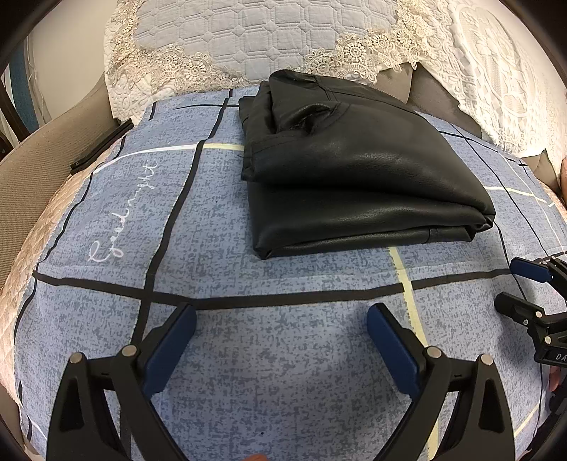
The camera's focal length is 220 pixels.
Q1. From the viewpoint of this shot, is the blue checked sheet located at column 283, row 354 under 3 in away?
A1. No.

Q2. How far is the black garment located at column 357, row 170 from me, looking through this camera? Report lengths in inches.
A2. 4 in.

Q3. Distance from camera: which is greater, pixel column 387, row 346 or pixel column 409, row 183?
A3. Pixel column 409, row 183.

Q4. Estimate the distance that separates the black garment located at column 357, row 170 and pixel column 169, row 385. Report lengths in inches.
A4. 6 in.

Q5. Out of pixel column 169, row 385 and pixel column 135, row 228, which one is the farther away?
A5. Pixel column 135, row 228.

